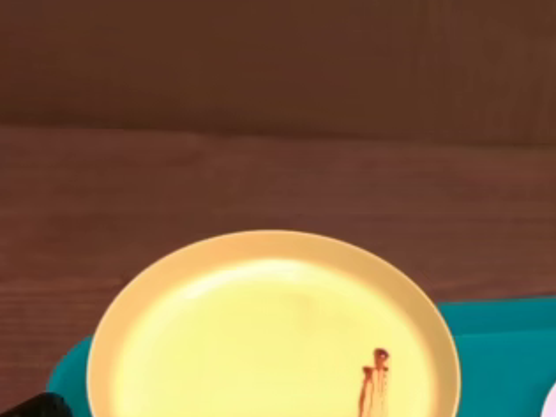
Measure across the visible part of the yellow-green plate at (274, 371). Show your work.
Real size ≈ 18.0 cm
Edges: (87, 379), (459, 379)
Apparent size = 459 - 87 = 372 px
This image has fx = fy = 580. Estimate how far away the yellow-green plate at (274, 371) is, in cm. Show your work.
Distance from the camera = focal length × real size / apparent size = 580 × 18.0 / 372 = 28.1 cm
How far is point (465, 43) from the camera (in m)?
0.57
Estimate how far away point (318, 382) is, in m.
0.30
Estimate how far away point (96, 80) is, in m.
0.55
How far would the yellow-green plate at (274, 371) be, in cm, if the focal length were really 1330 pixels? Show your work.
Distance from the camera = focal length × real size / apparent size = 1330 × 18.0 / 372 = 64.4 cm
